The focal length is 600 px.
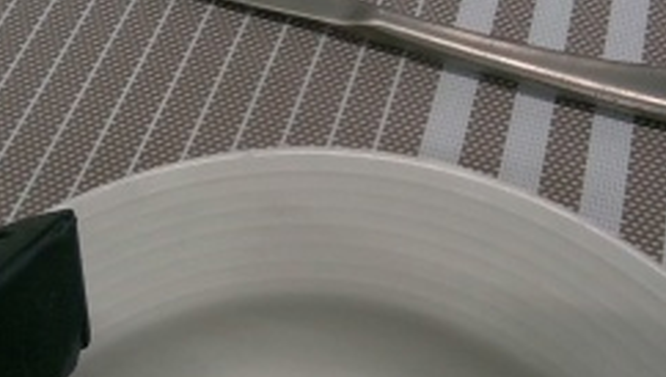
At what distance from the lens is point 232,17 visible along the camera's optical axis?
18.8cm

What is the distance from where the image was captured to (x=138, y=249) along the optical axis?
124 millimetres

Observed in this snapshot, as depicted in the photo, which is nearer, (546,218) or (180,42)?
(546,218)

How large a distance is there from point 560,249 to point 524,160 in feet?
0.163

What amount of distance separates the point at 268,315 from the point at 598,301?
0.067 m

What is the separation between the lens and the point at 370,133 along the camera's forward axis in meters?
0.170

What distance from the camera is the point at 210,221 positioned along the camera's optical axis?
12.6 centimetres

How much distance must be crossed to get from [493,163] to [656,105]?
4.8cm

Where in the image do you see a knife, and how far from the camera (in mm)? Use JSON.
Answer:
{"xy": [389, 31], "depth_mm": 180}

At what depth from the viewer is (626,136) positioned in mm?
169

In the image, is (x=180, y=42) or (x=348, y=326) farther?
(x=180, y=42)

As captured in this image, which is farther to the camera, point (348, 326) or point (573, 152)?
point (573, 152)

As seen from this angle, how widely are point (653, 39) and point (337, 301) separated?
0.433 ft

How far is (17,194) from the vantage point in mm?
164

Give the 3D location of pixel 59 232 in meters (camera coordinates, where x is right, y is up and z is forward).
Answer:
(-0.038, -0.006, 0.082)

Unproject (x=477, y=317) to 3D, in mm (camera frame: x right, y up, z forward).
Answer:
(29, -26, 121)

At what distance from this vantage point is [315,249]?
126 millimetres

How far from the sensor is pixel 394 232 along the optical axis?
0.126 meters
